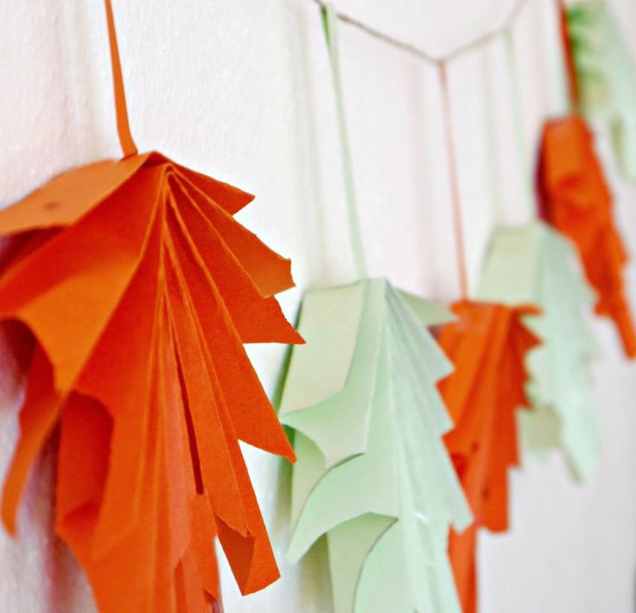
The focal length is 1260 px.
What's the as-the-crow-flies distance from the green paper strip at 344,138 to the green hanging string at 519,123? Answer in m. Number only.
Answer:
0.226
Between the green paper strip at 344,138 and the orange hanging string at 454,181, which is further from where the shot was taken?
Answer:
orange hanging string
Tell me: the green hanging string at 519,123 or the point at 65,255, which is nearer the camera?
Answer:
point at 65,255
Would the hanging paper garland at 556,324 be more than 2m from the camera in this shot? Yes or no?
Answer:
no
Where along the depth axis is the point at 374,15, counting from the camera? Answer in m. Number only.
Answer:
0.629
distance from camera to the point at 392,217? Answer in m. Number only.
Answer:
0.644
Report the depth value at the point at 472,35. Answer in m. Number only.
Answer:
0.731
